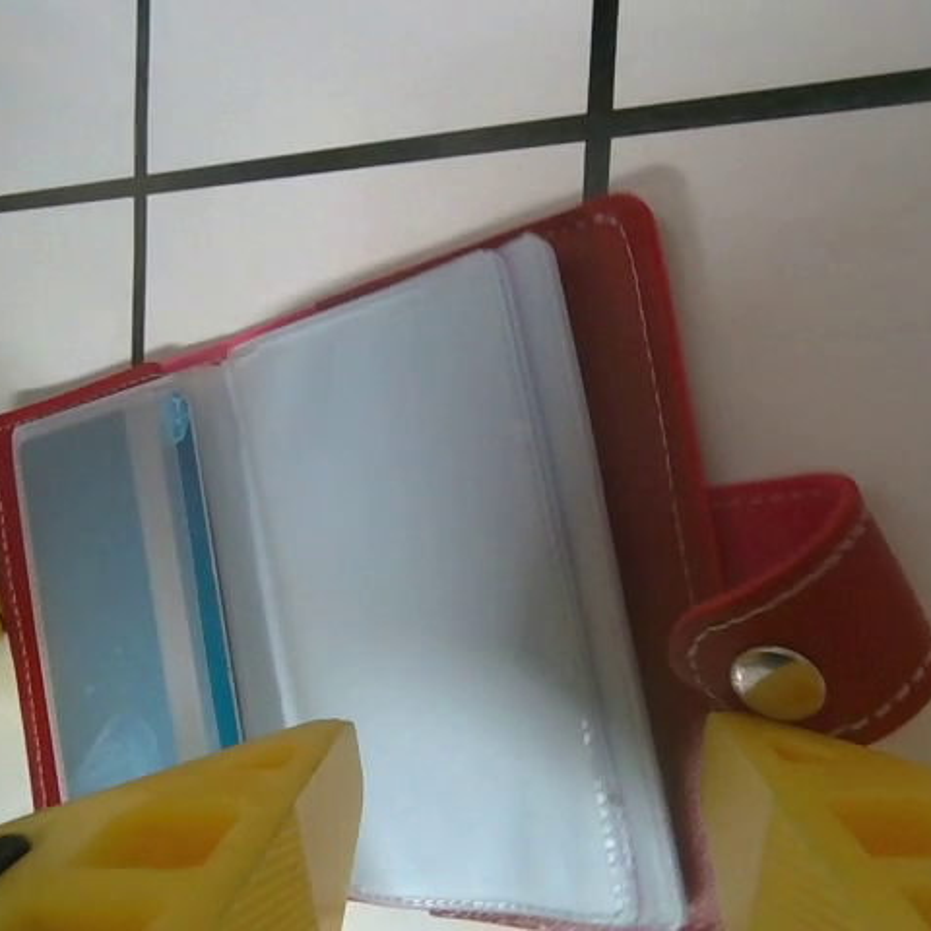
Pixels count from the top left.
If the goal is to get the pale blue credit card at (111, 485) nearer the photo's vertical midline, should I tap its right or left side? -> left
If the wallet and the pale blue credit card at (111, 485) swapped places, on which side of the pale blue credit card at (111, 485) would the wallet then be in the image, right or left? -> left
